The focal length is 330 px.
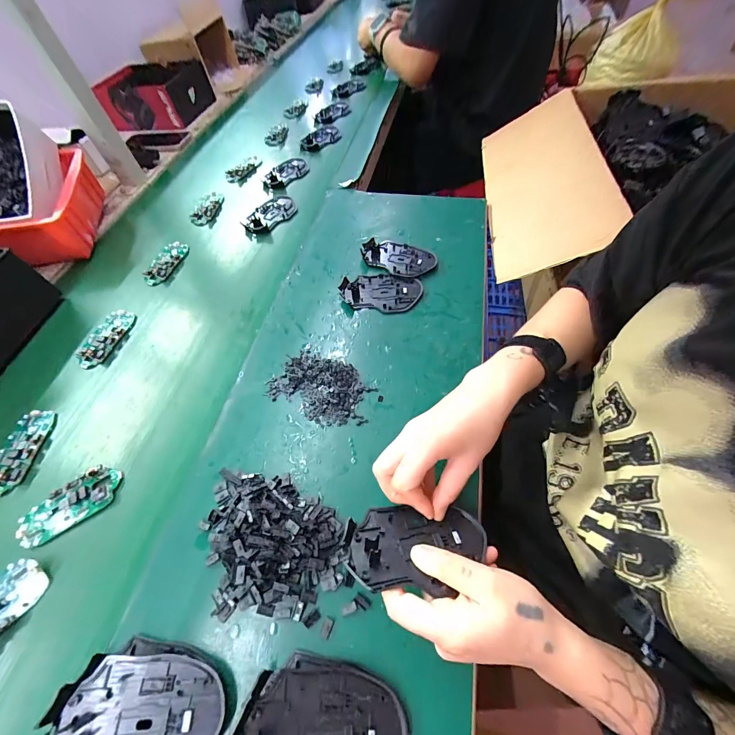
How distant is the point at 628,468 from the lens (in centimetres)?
24.9

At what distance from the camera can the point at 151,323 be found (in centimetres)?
48.6

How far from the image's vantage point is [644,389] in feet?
0.79

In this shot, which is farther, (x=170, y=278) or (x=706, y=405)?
(x=170, y=278)

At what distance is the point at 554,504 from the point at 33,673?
490 millimetres

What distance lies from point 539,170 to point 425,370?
2.290 feet

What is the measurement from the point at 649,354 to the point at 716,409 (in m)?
0.05

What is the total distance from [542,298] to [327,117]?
2.238 ft

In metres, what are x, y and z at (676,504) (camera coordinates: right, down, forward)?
(0.201, 0.089, 0.211)

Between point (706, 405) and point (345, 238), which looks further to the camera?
point (345, 238)

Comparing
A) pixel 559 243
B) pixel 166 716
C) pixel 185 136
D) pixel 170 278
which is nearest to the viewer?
pixel 166 716

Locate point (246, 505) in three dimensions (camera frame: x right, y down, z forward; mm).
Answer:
(-118, 134, 316)

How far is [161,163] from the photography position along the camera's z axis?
28.75 inches

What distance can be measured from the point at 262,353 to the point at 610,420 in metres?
0.38

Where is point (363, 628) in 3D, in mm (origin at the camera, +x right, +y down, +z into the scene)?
(-3, 216, 269)

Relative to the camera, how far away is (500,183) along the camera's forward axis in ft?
2.53

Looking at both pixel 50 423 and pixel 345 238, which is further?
pixel 345 238

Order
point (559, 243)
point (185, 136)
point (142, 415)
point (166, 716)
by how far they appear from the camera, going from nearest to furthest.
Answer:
point (166, 716) → point (142, 415) → point (185, 136) → point (559, 243)

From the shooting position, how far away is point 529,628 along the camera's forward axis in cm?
21.8

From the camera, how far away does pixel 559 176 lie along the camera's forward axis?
809 millimetres

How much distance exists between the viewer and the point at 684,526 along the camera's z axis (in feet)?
0.68

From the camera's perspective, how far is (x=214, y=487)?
336mm
